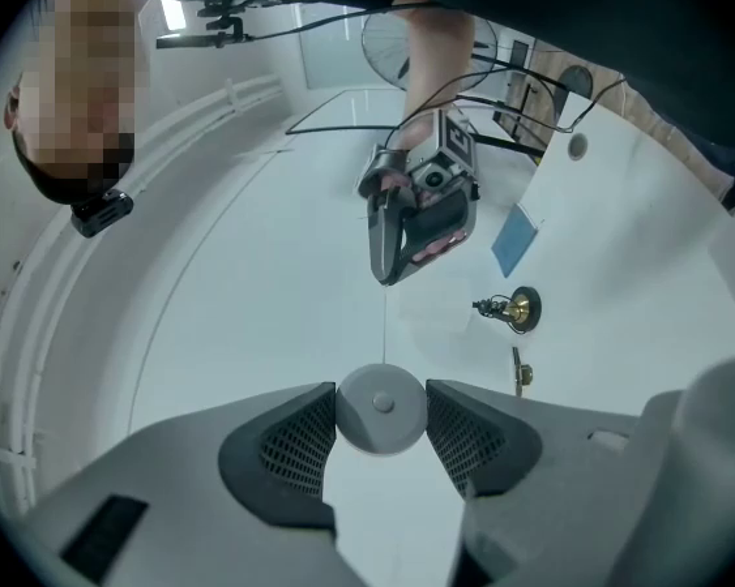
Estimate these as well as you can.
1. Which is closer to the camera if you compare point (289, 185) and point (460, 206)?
Point (460, 206).
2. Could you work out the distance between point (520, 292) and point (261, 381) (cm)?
About 82 cm.
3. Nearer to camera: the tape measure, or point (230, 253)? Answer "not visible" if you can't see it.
The tape measure.
